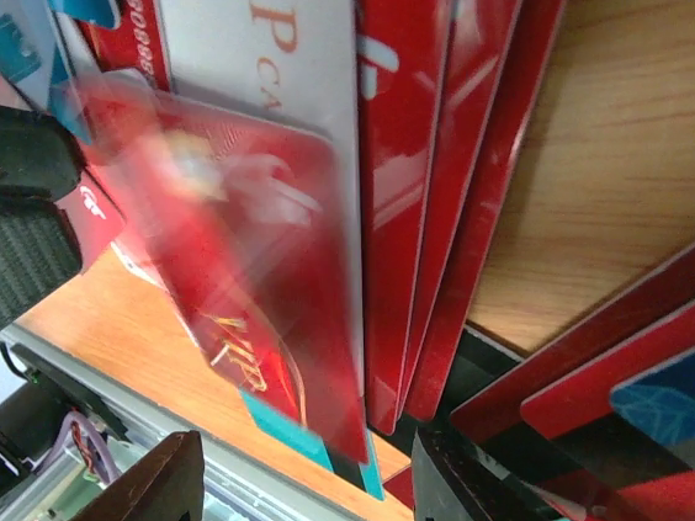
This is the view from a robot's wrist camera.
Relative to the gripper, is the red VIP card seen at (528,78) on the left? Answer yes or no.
No
